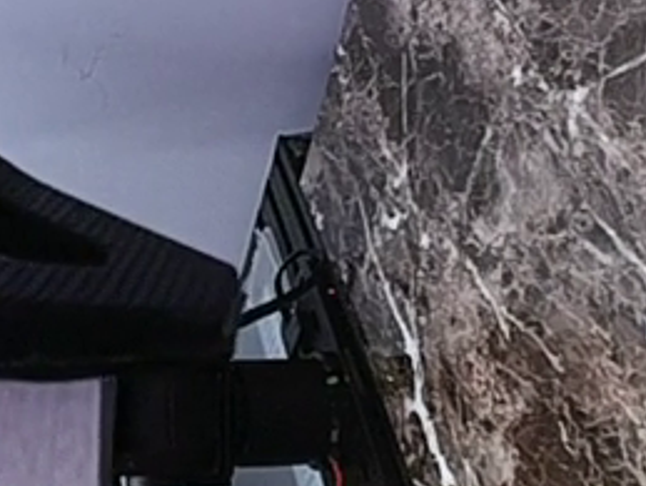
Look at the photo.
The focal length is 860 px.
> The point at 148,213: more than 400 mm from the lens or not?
yep
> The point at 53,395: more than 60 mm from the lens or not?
yep
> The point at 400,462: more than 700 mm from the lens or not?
nope
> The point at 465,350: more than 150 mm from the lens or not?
yep
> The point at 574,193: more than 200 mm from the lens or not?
yep
